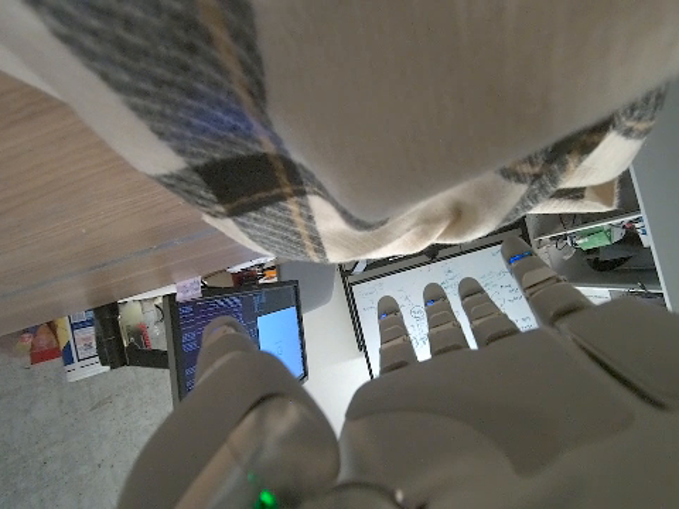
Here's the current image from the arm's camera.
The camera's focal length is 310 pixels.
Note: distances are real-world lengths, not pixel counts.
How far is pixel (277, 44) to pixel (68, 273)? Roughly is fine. From pixel (277, 44) to pixel (68, 273) it is 17 inches.
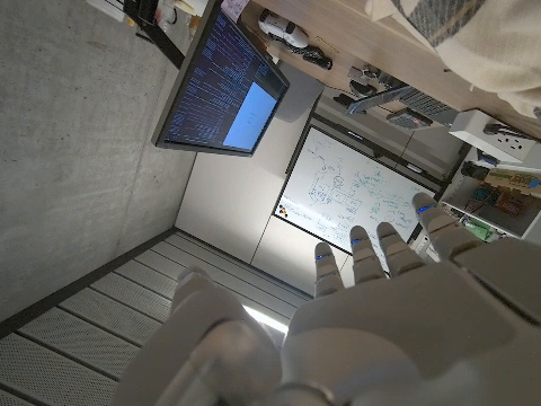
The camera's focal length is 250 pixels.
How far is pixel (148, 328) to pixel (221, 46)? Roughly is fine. From pixel (148, 328) to pixel (221, 46) it is 61 inches.
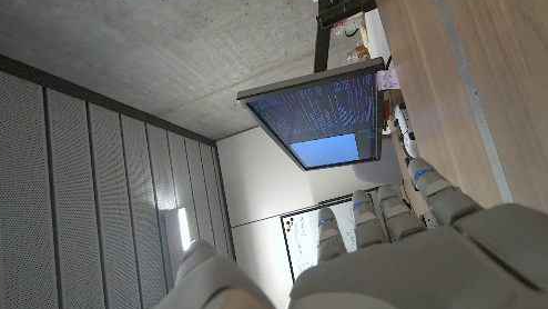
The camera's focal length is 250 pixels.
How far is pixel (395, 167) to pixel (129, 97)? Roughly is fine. From pixel (395, 167) to pixel (129, 97) it is 71 inches.
